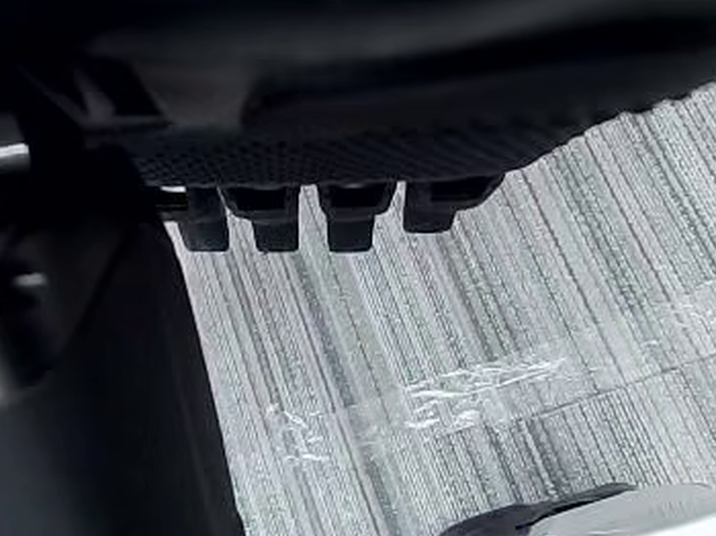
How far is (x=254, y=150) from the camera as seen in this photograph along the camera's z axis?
0.07 meters

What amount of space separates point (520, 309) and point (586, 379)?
0.09 meters

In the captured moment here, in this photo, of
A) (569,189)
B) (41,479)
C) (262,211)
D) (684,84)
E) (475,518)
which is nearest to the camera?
(41,479)

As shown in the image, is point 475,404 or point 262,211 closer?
point 262,211

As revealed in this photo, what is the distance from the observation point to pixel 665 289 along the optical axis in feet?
2.04

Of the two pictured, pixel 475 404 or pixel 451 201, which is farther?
pixel 475 404

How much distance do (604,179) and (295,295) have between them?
0.33 meters

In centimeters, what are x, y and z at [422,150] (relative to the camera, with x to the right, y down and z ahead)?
(0.7, -1.3, 7.4)

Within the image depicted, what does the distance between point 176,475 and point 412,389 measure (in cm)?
58.4

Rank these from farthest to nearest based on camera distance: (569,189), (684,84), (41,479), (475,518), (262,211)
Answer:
(569,189)
(475,518)
(262,211)
(684,84)
(41,479)

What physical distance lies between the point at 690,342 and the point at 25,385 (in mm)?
653

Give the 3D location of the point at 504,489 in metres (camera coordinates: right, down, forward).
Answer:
(0.139, 0.212, 0.589)

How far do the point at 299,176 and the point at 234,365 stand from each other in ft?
2.00

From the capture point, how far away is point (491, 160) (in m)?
0.08

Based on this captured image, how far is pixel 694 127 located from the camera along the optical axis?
26.11 inches

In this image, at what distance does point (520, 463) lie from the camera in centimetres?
59.3

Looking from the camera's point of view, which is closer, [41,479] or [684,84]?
[41,479]

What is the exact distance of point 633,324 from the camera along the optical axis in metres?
0.62

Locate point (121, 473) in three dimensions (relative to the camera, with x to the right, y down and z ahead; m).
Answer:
(-0.021, 0.018, 0.051)

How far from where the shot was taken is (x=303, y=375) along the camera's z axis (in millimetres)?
652

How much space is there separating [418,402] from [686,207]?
12.42 inches

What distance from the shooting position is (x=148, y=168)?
0.228 feet

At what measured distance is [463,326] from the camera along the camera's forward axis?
0.64 m
